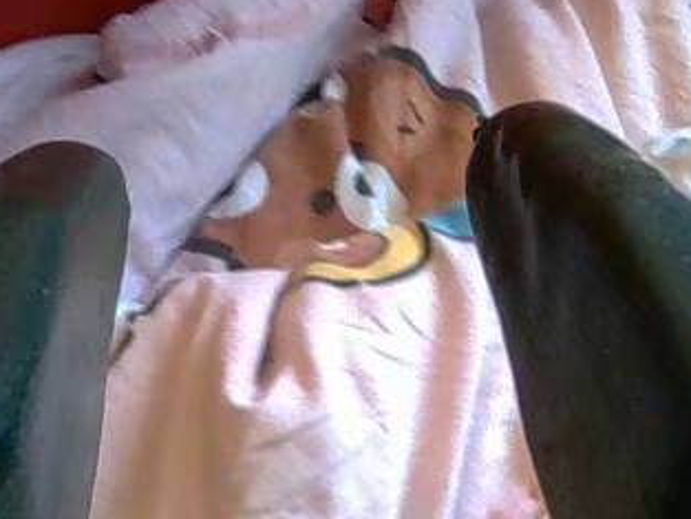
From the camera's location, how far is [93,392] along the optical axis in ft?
0.26

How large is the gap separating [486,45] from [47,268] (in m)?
0.49

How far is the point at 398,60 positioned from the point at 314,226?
0.13 meters

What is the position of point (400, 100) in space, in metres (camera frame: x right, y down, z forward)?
(0.029, -0.087, 0.490)

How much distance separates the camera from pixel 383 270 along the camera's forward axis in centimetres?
34.7

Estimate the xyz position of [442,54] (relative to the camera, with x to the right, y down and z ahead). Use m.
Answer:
(0.054, -0.117, 0.513)

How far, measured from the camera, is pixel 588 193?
75 mm

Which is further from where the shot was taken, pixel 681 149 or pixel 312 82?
pixel 312 82

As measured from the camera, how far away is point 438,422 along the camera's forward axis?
12.67 inches

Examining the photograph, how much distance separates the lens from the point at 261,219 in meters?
0.43

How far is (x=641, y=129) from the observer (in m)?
0.48

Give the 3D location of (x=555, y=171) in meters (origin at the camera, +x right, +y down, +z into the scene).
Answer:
(0.019, -0.008, 0.081)

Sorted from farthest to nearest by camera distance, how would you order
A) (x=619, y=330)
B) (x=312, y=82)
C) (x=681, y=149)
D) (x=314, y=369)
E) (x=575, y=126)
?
(x=312, y=82) > (x=681, y=149) > (x=314, y=369) > (x=575, y=126) > (x=619, y=330)

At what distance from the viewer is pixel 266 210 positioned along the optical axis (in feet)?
1.44

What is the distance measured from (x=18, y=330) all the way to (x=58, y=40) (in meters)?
0.47

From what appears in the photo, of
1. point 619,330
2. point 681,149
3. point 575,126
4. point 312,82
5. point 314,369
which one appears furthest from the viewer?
point 312,82

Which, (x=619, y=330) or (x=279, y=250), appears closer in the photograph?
(x=619, y=330)

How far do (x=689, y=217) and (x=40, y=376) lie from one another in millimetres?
52

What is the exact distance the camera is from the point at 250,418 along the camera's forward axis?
0.946ft

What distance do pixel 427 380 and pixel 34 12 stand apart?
1.001ft

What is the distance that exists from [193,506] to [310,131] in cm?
24.2

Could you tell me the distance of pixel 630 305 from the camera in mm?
66

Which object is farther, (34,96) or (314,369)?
(34,96)
